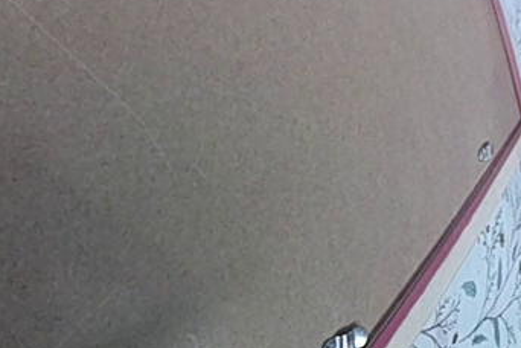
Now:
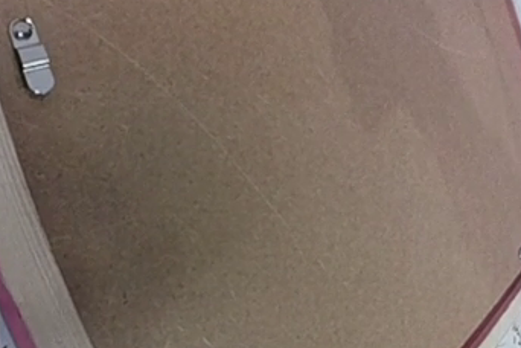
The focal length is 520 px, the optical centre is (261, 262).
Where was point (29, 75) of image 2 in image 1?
out of view
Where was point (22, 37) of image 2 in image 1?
out of view
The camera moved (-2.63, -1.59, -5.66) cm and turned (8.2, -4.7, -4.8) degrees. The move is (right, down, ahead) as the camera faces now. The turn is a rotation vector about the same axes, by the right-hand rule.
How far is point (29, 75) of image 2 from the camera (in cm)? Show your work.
Match in image 1: out of view, so can't triangulate
Depth ≈ 12.1 cm
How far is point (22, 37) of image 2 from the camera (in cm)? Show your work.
Match in image 1: out of view, so can't triangulate
Depth ≈ 12.0 cm
